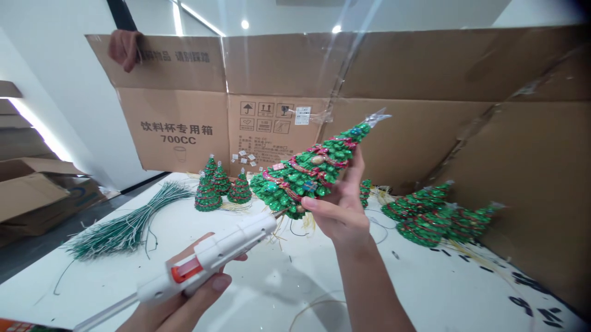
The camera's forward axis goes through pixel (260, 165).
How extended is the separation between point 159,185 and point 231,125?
471 mm

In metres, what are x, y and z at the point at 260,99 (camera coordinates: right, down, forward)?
(-0.001, -0.325, 0.538)

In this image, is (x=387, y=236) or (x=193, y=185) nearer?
(x=387, y=236)

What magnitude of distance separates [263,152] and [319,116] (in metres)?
0.283

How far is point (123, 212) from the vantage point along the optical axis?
482 mm

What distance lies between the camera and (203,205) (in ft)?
1.661

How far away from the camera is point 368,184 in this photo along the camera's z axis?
1.760 ft

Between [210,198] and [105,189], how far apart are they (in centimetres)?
182.2

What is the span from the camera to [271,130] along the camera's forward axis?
0.592 metres

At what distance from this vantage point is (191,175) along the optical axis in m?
0.751

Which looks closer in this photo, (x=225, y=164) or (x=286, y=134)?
(x=286, y=134)

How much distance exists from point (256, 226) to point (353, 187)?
13.6 centimetres

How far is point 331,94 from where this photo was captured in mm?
484

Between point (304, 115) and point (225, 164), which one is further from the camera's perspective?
point (225, 164)

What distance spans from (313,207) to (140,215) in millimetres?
542

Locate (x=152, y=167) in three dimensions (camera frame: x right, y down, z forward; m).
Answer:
(-0.588, 0.019, 0.785)

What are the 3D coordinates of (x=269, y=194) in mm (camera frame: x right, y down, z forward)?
(12, 47, 176)

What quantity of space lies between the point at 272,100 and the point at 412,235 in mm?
752

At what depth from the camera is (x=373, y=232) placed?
0.470 meters

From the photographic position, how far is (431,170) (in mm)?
591

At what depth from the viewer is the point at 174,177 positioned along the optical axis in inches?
27.37
